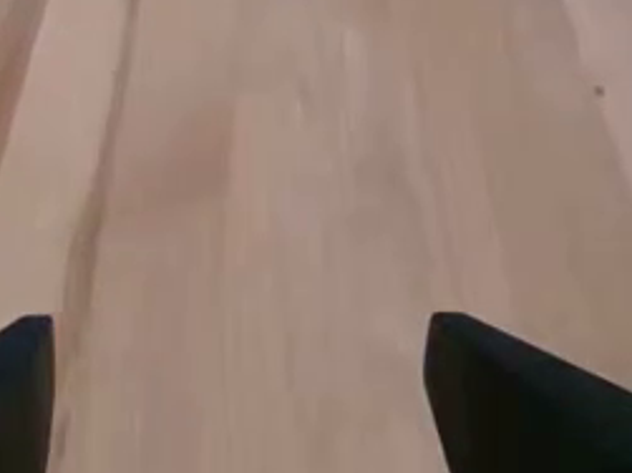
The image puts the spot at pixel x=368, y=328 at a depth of 27 centimetres.
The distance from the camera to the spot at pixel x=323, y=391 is 26 centimetres.
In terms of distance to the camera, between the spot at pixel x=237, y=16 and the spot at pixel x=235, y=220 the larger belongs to the spot at pixel x=237, y=16.
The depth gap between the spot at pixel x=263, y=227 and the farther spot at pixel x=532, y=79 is 5 centimetres.
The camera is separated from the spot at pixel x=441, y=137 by 32 centimetres.
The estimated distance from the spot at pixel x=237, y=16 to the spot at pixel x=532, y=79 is 13 centimetres.
